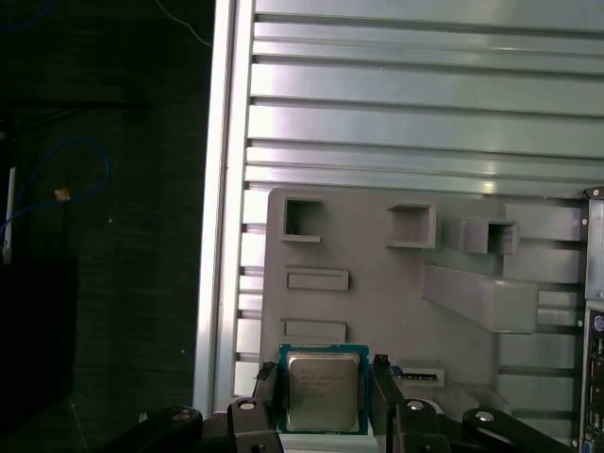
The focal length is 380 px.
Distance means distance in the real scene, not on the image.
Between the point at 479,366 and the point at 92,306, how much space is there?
1.207m

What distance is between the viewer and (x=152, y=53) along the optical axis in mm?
1212

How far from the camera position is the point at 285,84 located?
13.91 inches

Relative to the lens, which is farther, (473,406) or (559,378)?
(559,378)

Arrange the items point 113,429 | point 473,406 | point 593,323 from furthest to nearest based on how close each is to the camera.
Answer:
point 113,429, point 593,323, point 473,406

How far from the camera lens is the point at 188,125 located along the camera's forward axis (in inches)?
47.56

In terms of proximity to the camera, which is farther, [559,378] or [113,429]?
[113,429]

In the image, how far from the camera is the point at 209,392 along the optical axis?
1.145 ft

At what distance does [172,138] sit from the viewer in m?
1.210

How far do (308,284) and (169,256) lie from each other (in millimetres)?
972

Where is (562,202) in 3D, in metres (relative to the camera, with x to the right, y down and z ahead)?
(0.246, -0.028, 0.348)

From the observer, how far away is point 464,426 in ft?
0.354

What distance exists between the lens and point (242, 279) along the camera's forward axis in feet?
1.153

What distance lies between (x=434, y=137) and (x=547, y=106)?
0.111 m

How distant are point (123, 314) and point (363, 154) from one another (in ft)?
3.648

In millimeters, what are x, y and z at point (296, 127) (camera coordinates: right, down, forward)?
(-4, -98, 353)

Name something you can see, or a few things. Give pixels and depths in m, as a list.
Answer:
- cpu (324, 392): 0.151 m

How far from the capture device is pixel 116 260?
3.956ft
